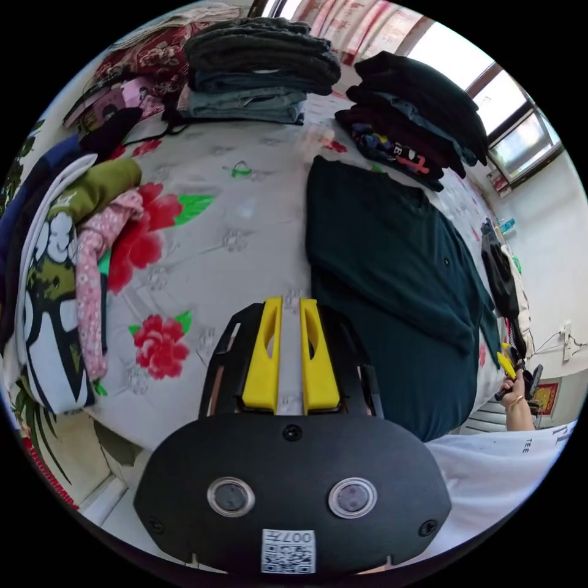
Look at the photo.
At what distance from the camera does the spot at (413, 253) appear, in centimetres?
31.3
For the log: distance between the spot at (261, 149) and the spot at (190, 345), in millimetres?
416
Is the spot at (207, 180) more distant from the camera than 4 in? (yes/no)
yes
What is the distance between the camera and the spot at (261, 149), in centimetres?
29.8
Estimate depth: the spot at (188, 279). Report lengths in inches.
8.3
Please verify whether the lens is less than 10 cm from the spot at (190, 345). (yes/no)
no
